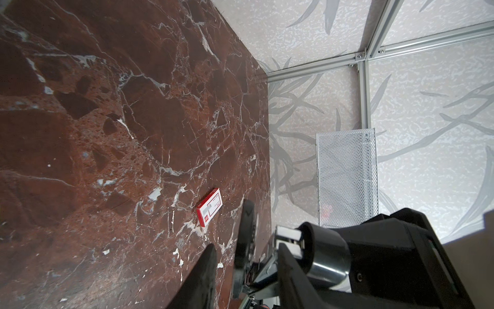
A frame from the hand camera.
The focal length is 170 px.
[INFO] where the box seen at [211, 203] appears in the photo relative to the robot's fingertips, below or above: above
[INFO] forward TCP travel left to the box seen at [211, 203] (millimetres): 212
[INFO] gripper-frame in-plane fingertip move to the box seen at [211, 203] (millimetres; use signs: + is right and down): -66, 153
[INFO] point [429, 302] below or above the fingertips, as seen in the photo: below
